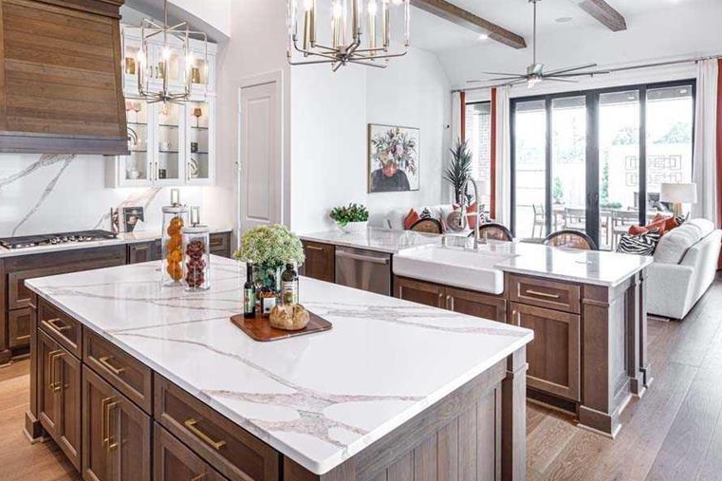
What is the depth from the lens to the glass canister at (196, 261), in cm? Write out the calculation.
Edges: (196, 225), (197, 288)
Physical size parallel to the image plane ≈ 30.5 cm
Size in pixels = √((197 − 196)² + (288 − 225)²) = 63 px
Focal length ≈ 520 px
Distance from the camera = focal length × physical size / size in pixels = 520 × 30.5 / 63 = 251.7 cm
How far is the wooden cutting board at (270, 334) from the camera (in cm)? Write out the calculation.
Edges: (235, 326), (332, 324)
Physical size parallel to the image plane ≈ 35.5 cm
Size in pixels = √((332 − 235)² + (326 − 324)²) = 97 px
Distance from the camera = focal length × physical size / size in pixels = 520 × 35.5 / 97 = 190.3 cm
